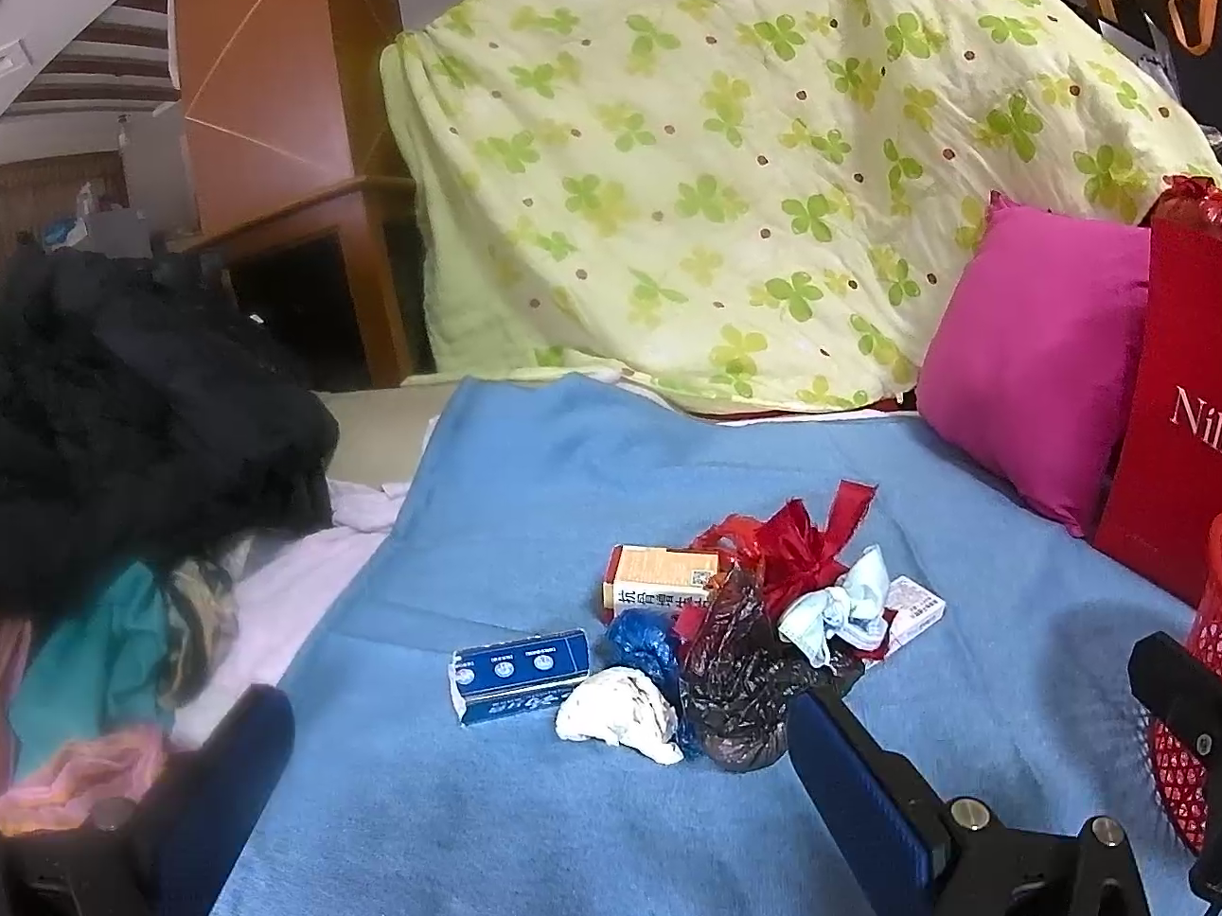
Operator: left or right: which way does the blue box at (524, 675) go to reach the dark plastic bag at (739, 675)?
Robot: right
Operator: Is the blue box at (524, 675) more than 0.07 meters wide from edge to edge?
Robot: no
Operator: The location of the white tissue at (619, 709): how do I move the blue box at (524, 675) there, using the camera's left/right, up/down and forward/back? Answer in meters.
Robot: right 0.054 meters; down 0.015 meters; back 0.023 meters
